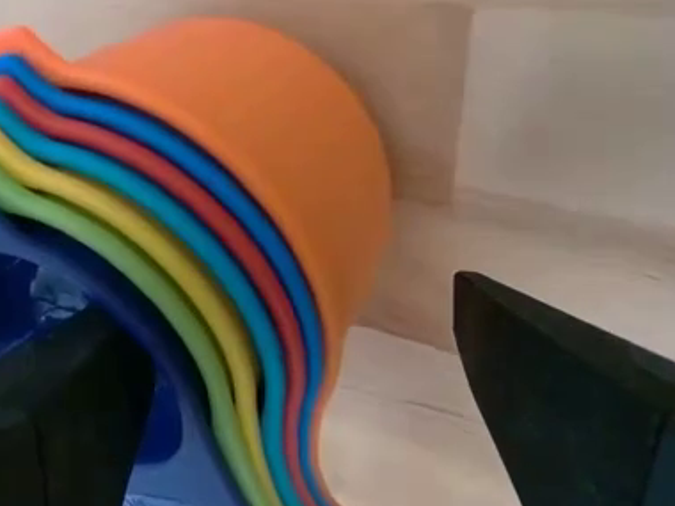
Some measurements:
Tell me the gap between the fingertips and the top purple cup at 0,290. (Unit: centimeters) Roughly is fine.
Around 6cm to the top purple cup at 0,290.

